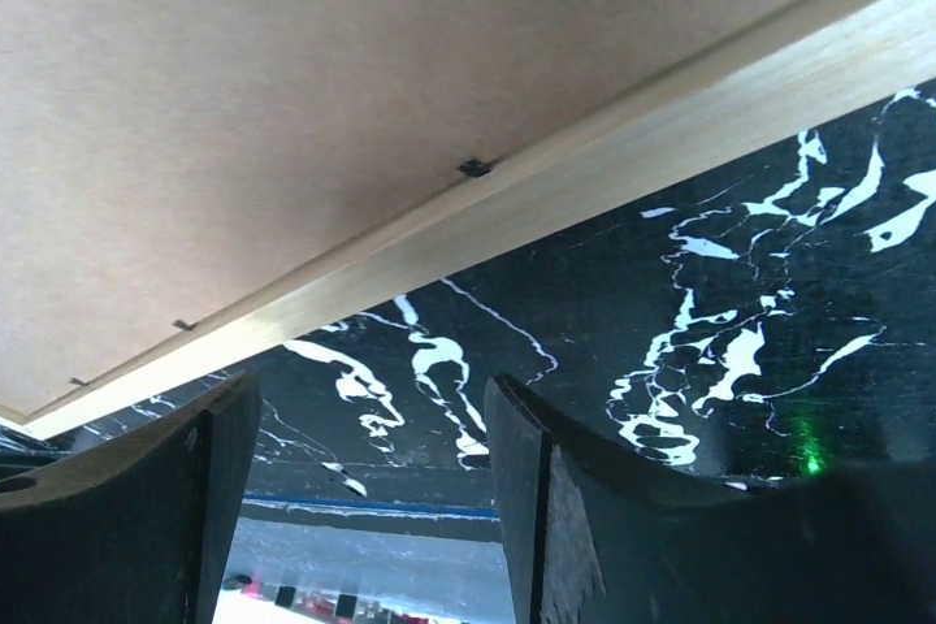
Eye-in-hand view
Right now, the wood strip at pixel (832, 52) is eleven centimetres from the gripper tips.
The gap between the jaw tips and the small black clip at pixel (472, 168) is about six centimetres.
